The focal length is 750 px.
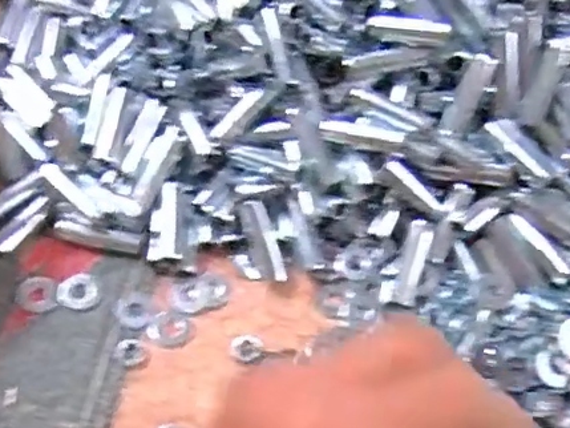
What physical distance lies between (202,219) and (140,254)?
35 mm

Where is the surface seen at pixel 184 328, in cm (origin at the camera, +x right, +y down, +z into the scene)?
(-4.8, 5.4, 35.6)

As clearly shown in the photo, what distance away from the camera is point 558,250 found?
1.220 ft

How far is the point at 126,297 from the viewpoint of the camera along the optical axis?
36.3 centimetres

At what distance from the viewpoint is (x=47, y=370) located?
339 millimetres

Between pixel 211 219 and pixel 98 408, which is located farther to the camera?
pixel 211 219

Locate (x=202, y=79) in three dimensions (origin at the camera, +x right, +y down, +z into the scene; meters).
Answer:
(-0.043, -0.071, 0.396)

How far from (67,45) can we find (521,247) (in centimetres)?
27.1

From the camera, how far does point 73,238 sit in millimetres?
372

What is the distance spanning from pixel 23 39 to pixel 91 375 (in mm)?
204

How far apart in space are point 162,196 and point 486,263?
0.165 metres

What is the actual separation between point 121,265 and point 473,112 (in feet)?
0.626

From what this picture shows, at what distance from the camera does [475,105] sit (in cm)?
37.5

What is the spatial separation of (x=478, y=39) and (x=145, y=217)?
0.621 ft

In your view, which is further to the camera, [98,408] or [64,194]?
[64,194]

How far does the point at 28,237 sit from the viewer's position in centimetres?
36.6

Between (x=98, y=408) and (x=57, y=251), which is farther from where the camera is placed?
(x=57, y=251)

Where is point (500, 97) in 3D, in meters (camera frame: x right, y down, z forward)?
(0.108, -0.059, 0.379)

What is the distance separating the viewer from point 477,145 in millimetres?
379

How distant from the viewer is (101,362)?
0.344 m

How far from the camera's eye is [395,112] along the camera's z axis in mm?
375
